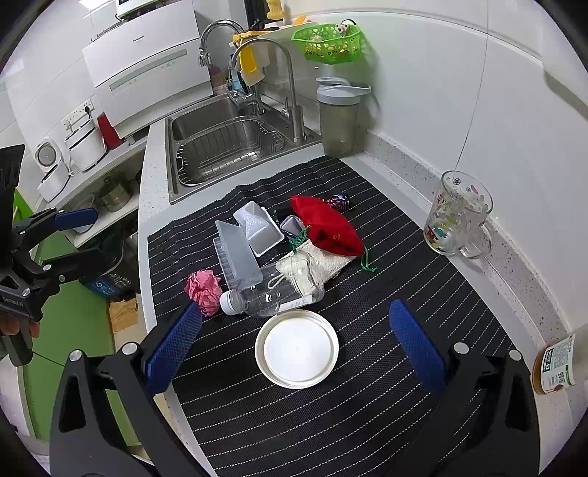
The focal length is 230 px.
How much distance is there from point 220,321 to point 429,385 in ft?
0.900

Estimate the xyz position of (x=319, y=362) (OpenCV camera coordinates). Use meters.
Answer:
(0.029, 0.141, 0.227)

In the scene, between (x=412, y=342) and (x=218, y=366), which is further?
(x=218, y=366)

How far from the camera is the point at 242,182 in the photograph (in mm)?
455

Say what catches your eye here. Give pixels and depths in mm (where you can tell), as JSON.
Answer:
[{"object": "white mesh bag", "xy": [320, 259]}, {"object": "white round lid", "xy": [297, 349], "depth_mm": 241}, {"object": "red pouch", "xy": [327, 226], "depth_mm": 289}, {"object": "grey shaker cup", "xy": [338, 117], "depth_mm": 400}, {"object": "printed glass mug", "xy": [458, 215]}, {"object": "empty clear bottle", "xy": [274, 290]}]

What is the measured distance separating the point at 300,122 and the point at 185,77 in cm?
74.8

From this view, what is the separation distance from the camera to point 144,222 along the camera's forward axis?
0.423m

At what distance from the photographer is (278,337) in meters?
0.252

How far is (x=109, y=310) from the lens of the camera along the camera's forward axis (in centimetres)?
114.1

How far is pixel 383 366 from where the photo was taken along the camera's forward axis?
225 millimetres

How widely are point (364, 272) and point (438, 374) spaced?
0.833 ft

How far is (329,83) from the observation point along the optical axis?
0.357 metres

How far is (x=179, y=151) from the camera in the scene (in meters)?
0.626

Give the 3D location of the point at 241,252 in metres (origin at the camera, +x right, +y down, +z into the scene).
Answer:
(-0.075, 0.021, 0.313)

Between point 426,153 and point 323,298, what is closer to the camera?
point 323,298

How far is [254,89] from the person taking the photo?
62.2 cm

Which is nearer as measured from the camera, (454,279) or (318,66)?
(454,279)

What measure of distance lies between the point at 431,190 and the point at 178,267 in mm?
469
